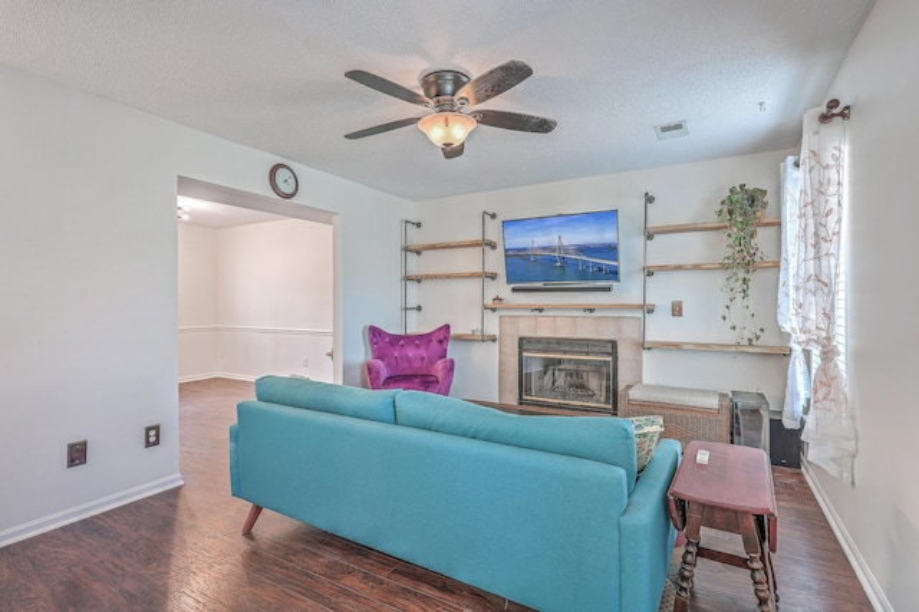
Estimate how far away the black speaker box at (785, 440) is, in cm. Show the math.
Edge pixels: (780, 418), (779, 466)
Real size ≈ 34.5 cm
Size in the image = √((780 − 779)² + (466 − 418)²) = 48 px
Focal length ≈ 450 px
Distance from the camera = focal length × real size / size in the image = 450 × 34.5 / 48 = 323.4 cm
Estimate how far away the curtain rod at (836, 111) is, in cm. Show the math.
Edge pixels: (818, 115), (850, 115)
Real size ≈ 15.7 cm
Size in the image = 850 − 818 = 32 px
Distance from the camera = focal length × real size / size in the image = 450 × 15.7 / 32 = 220.8 cm
